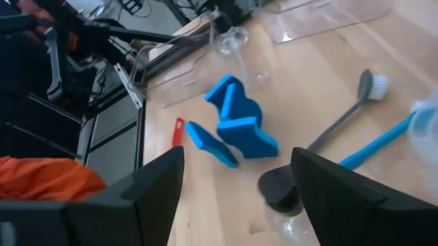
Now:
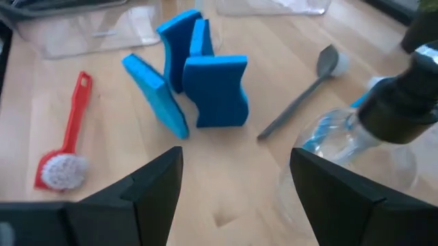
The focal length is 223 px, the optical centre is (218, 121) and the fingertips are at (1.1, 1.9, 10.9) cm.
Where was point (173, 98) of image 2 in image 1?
[221, 143]
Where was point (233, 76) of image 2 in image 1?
[248, 131]
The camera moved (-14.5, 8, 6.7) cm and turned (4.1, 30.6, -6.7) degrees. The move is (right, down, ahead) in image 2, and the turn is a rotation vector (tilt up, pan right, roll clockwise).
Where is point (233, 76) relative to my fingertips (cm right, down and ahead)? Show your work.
Match in image 1: (248, 131)
Lens distortion: small
Corrected for the turn = (248, 131) rotated by (-4.1, -30.6, 6.7) degrees = (121, 145)
Shift in x = 121 − 233 = -112 px
Pixels from centre = 121 − 218 = -97 px
Depth = (focal length × move right − pixels from centre × move ahead) ÷ shift = (223 × (-14.5) − (-97) × 6.7) ÷ (-112) = (-3233.5 − (-649.9)) ÷ (-112) = -2583.6 ÷ (-112) = 23.1 cm
Right of the camera = (x − centre x) × depth ÷ focal length = (233 − 218) × 23.1 ÷ 223 = 1.6 cm
Down from the camera = (y − centre y) × depth ÷ focal length = (76 − 121) × 23.1 ÷ 223 = -4.7 cm
From the fingertips = (right, down, depth) − fingertips = (1.6, -4.7, 23.1) − (1.1, 1.9, 10.9) = (0.5, -6.6, 12.2) cm
Would the fingertips close on that exact spot? no
